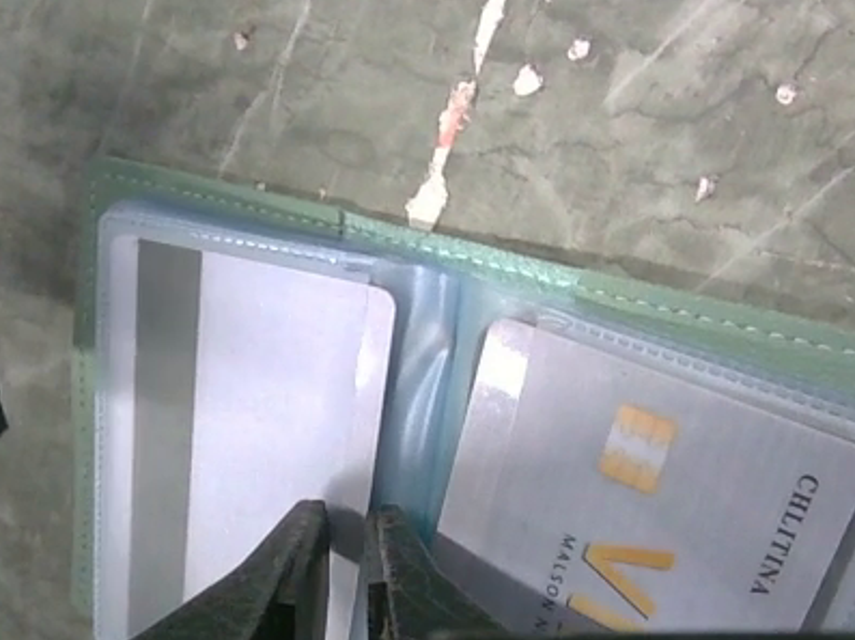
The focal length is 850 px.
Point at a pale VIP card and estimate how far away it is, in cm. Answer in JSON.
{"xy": [625, 498], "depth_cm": 11.9}
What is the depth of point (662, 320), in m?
0.123
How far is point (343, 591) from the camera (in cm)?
15.5
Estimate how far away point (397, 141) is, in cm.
13.8
